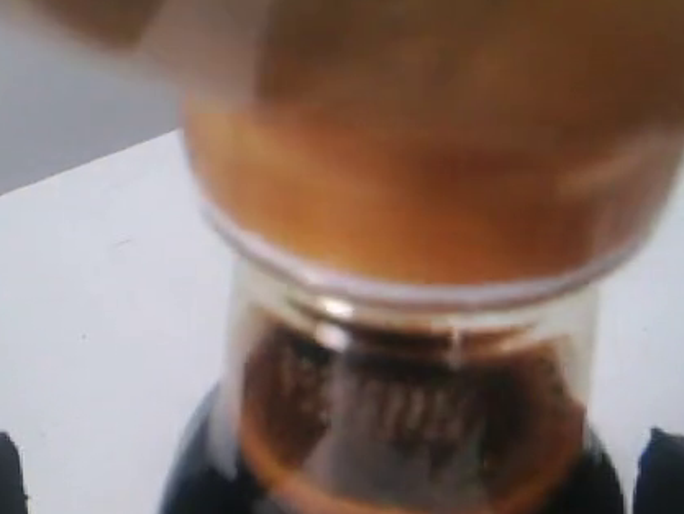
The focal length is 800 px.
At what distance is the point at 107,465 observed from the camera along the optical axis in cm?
30.4

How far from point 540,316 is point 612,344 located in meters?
0.032

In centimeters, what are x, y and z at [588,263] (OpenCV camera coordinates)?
(11.7, 0.3, 39.0)

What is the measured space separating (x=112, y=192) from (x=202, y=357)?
12.8cm

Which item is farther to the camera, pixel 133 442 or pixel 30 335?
pixel 30 335

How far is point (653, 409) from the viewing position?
32.7 cm

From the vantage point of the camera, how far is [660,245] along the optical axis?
0.401 meters

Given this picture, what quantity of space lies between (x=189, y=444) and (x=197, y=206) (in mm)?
149

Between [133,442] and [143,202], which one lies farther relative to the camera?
[143,202]

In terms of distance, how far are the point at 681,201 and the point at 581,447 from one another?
17.7 cm

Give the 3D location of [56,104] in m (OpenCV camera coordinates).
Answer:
(-0.326, -0.174, 0.924)

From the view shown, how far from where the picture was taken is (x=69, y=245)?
39.4 cm

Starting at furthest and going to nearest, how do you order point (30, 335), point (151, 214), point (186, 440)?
point (151, 214), point (30, 335), point (186, 440)

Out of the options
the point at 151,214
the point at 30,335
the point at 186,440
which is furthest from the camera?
the point at 151,214

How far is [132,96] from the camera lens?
3.229 ft

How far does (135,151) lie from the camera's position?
1.495 feet

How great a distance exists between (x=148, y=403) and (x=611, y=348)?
19.7 cm

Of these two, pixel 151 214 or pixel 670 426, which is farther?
pixel 151 214

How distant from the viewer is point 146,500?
0.293m

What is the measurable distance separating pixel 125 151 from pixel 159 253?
0.300 ft

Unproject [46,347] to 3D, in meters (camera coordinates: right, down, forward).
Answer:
(-0.127, 0.039, 0.346)

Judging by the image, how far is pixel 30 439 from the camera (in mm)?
311

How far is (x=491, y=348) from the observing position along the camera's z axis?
0.344 meters
